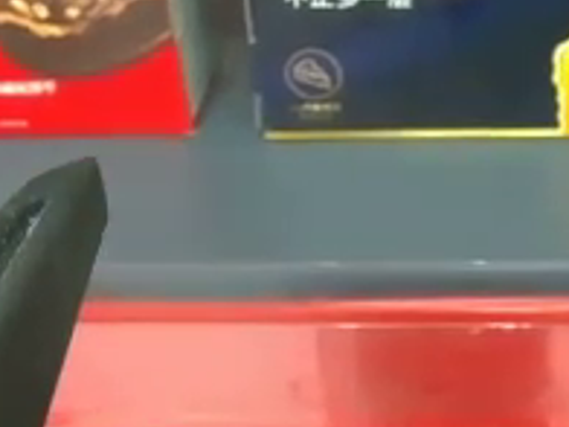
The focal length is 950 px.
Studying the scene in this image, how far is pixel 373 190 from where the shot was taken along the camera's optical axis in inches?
10.15

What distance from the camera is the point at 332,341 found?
0.23m

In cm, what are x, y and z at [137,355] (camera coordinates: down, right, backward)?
(3.5, -3.4, -23.4)

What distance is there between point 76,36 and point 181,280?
0.07 m

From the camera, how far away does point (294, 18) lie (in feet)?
0.87

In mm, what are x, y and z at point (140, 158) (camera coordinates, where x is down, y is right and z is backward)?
(-15, -39, -271)

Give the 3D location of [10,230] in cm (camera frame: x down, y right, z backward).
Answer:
(0.2, -3.1, -11.3)

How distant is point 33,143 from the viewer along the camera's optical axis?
27.6 centimetres

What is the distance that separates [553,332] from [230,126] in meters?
0.11

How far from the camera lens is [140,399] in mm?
237

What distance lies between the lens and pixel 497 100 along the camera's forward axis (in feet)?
0.89

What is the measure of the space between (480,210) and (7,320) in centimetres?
16.9

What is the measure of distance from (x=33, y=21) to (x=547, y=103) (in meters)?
0.14

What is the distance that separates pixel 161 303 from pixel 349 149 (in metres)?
0.07

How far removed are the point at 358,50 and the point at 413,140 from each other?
3.1cm

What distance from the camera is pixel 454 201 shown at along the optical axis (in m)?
0.25

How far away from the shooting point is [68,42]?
0.843 feet

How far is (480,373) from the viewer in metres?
0.22
